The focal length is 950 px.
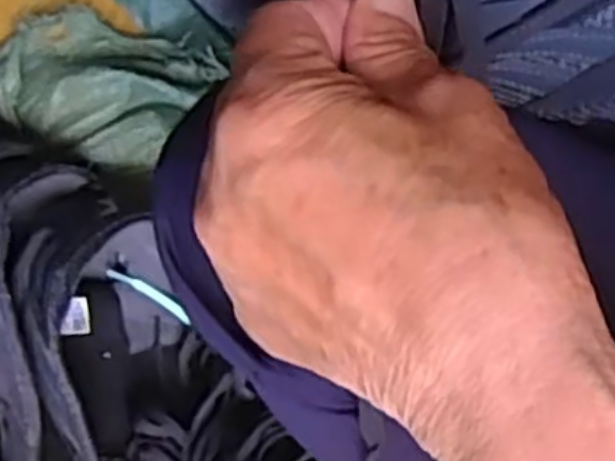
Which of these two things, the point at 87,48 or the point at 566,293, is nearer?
the point at 566,293

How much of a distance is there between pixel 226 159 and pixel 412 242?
0.048m

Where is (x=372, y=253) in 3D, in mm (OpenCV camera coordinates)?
(14, 5, 198)

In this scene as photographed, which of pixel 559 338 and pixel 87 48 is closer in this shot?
pixel 559 338

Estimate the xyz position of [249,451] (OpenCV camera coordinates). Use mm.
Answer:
(-34, 138, 598)

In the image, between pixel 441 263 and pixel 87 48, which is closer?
pixel 441 263

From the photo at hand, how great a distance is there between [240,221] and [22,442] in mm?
435

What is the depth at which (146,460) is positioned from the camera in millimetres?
680

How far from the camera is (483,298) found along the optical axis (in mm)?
189

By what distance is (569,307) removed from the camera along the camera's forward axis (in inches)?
7.40

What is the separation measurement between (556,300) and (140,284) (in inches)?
22.81

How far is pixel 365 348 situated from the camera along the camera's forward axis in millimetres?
209

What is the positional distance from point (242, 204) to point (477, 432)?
0.072 meters

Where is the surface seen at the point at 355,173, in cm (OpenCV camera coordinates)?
(1.1, -1.2, 20.1)

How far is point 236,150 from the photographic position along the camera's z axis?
0.212 meters

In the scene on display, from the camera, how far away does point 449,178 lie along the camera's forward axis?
19.8 centimetres

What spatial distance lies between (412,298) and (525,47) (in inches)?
5.03

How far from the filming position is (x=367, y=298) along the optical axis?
0.202 meters

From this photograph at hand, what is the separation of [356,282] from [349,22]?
0.280 ft

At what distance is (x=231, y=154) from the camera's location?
0.698ft

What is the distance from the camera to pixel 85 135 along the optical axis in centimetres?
77.6
